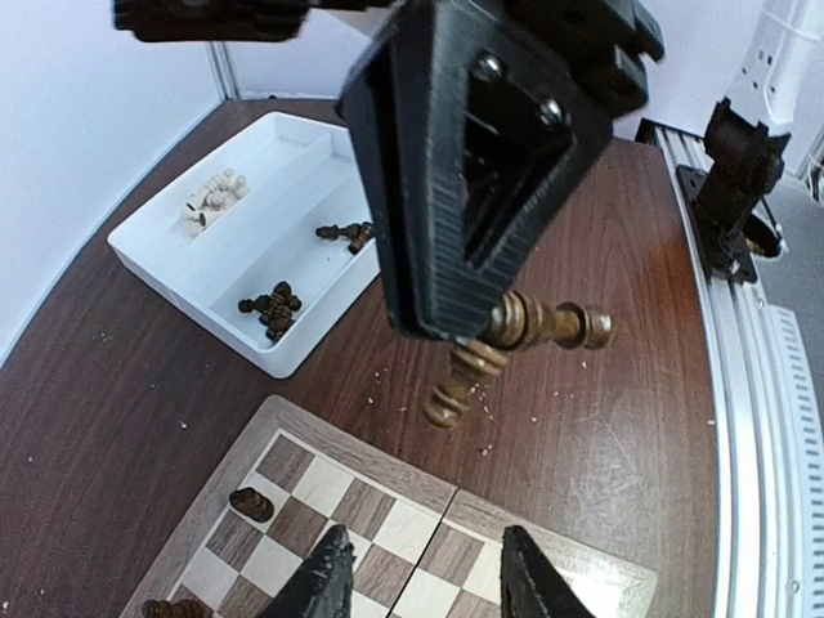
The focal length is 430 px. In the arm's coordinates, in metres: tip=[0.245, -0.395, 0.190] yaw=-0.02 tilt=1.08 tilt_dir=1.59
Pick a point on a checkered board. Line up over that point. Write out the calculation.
Checkered board: pixel (425, 537)
Spot straight below the gripper: (444, 581)
Error right in the image ≈ -0.011 m
Error up in the image ≈ 0.027 m
Image right, in the arm's axes = (cos(yaw), sin(yaw)) = (cos(-0.02), sin(-0.02)) = (1.000, -0.020)
Image up, in the arm's axes = (-sin(yaw), cos(yaw)) = (0.020, 1.000)
Move = error right · image right + error up · image up = -0.011 · (1.000, -0.020) + 0.027 · (0.020, 1.000) = (-0.010, 0.027) m
Target = tip + move = (0.245, -0.395) + (-0.010, 0.027) = (0.235, -0.368) m
Length of the move = √((-0.010)² + 0.027²) = 0.029 m
Already lined up (within 0.02 m)? 0.029 ≥ 0.02, so no
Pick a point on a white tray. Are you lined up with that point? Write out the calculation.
White tray: pixel (296, 161)
Spot straight below the gripper: (444, 581)
Error right in the image ≈ -0.158 m
Error up in the image ≈ 0.398 m
Image right, in the arm's axes = (cos(yaw), sin(yaw)) = (cos(-0.02), sin(-0.02)) = (1.000, -0.020)
Image up, in the arm's axes = (-sin(yaw), cos(yaw)) = (0.020, 1.000)
Move = error right · image right + error up · image up = -0.158 · (1.000, -0.020) + 0.398 · (0.020, 1.000) = (-0.150, 0.401) m
Target = tip + move = (0.245, -0.395) + (-0.150, 0.401) = (0.095, 0.006) m
Length of the move = √((-0.150)² + 0.401²) = 0.428 m
Lined up (within 0.02 m)? 0.428 ≥ 0.02, so no
